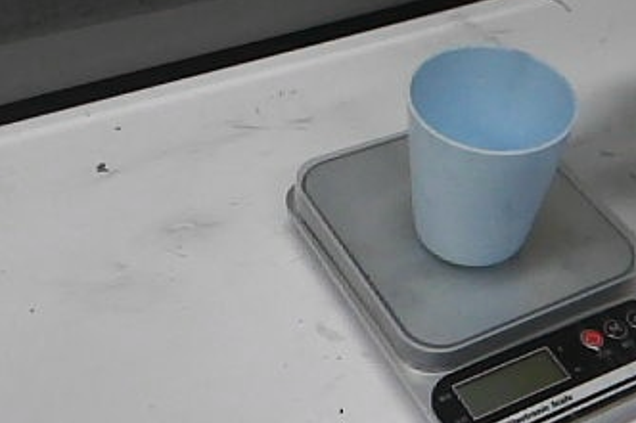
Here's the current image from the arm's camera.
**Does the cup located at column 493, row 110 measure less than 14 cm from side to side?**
Yes

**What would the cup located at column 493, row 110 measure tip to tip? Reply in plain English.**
It's about 10.1 cm long.

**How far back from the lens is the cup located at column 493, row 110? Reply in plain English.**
The camera is 45.1 cm from the cup located at column 493, row 110.

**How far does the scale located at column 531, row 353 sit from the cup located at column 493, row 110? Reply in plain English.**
Roughly 11.8 cm in a straight line.

